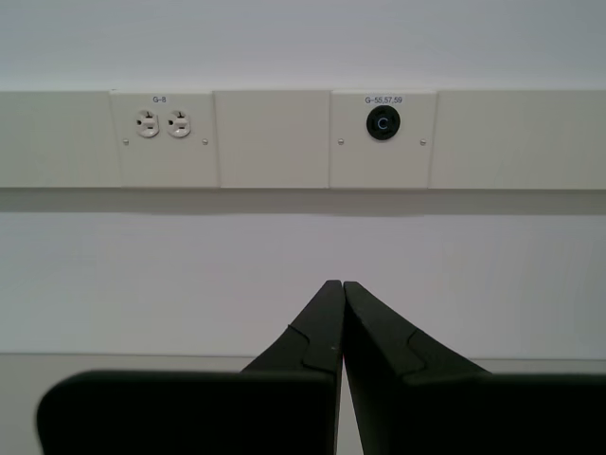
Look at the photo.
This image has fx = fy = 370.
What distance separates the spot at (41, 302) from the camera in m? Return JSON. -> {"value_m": 0.573}
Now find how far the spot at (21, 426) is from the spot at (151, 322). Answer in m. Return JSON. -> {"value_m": 0.197}
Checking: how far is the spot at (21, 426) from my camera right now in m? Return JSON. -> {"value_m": 0.477}
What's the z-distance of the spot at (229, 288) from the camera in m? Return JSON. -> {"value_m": 0.559}
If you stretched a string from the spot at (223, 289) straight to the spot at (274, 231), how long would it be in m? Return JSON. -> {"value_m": 0.124}
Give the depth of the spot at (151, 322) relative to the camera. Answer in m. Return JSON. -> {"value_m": 0.582}
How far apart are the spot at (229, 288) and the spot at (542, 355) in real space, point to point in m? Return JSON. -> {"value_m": 0.515}
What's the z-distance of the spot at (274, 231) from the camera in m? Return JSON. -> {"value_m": 0.527}
